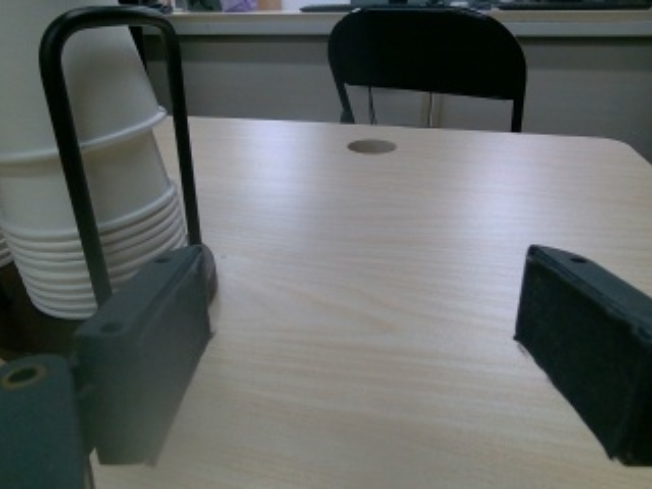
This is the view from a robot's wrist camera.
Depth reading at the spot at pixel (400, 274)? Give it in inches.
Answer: Approximately 9.6 inches
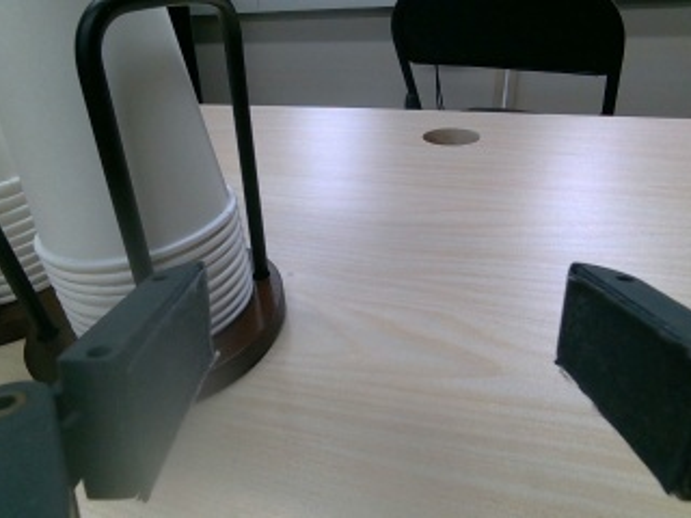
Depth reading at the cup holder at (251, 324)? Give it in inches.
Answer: Approximately 7.4 inches
